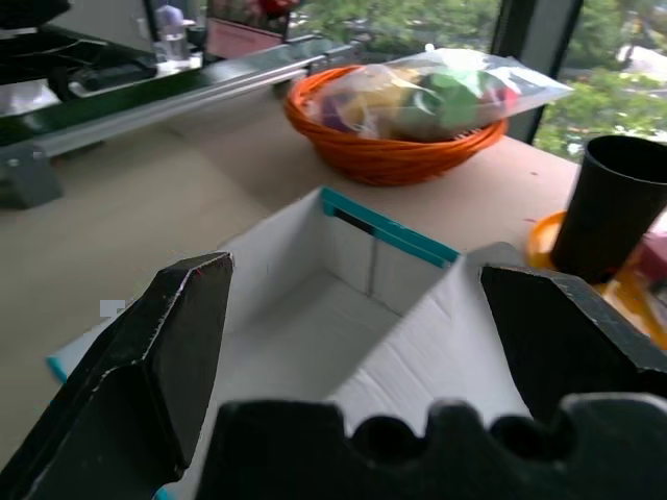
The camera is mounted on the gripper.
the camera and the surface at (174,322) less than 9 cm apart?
Yes.

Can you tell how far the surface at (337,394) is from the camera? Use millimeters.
It's about 197 mm away.

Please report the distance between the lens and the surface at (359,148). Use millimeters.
Approximately 441 mm.

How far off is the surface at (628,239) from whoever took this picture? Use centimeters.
34.0 cm or so.

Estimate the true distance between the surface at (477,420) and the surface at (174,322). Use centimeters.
4.7 cm or so.

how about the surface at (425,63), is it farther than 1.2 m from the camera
No.

